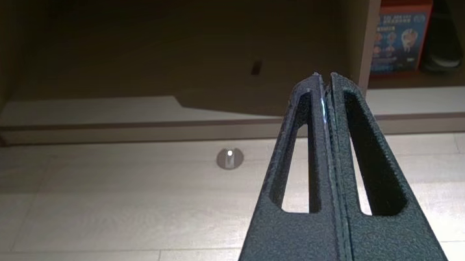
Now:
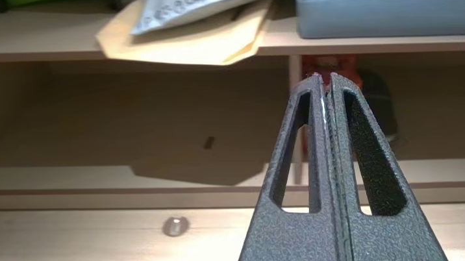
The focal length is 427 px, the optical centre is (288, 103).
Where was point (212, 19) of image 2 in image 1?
out of view
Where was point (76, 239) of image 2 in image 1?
[128, 174]
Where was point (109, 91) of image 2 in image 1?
[136, 10]
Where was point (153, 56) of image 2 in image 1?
out of view
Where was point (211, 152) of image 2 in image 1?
[259, 78]
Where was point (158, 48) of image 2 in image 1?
out of view
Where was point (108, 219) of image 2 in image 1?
[157, 152]
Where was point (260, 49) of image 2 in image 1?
out of view
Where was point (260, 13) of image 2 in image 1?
out of view
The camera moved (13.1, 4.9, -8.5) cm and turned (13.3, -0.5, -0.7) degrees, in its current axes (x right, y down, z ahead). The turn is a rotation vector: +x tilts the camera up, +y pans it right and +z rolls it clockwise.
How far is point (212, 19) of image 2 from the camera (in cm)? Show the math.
In image 1: out of view, so can't triangulate
Depth ≈ 80.6 cm
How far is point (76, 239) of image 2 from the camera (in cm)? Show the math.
In image 1: (128, 174)
Lens distortion: small
Without the rotation = (128, 174) rotated by (-13.3, 0.5, 0.7) degrees = (120, 279)
Disparity in x = 120 - 76 = 44 px
Pixels from centre = 120 - 288 = -168 px
Depth = (focal length × move right - pixels from centre × move ahead) / disparity = (427 × 13.1 - (-168) × (-8.5)) / 44 = (5593.7 - 1428) / 44 = 4165.7 / 44 = 94.7 cm
